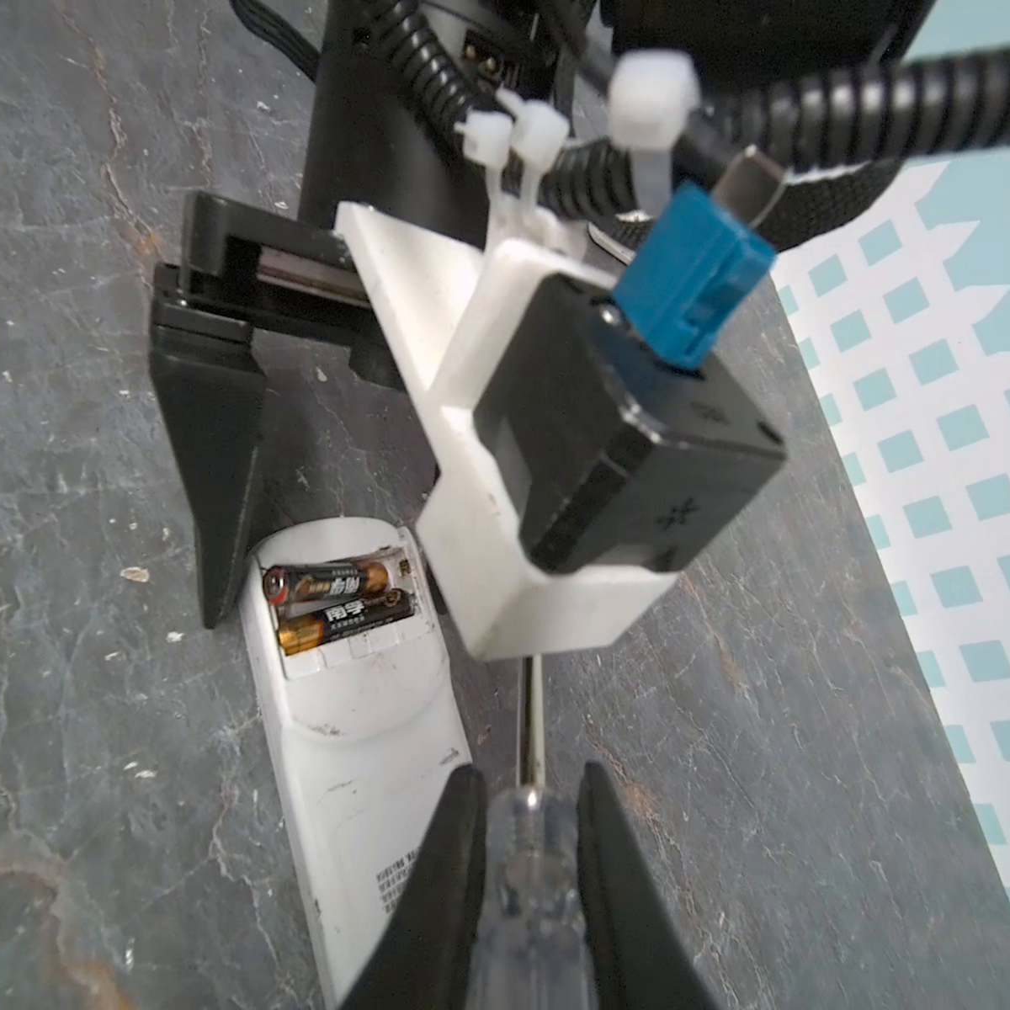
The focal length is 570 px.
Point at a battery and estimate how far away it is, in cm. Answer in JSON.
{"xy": [346, 619], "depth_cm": 17.1}
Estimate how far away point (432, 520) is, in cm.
8.6
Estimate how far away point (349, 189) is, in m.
0.13
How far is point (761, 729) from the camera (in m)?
0.31
